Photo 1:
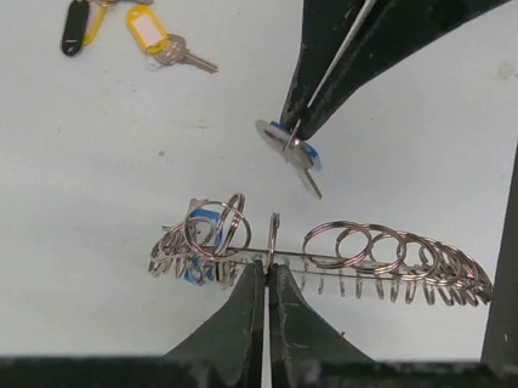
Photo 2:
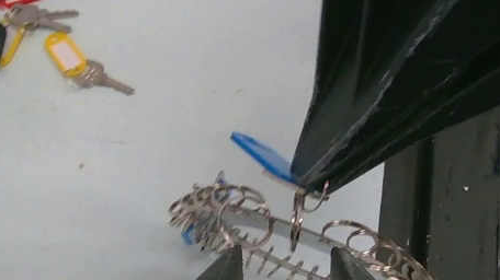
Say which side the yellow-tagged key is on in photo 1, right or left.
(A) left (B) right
A
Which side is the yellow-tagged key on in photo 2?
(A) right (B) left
B
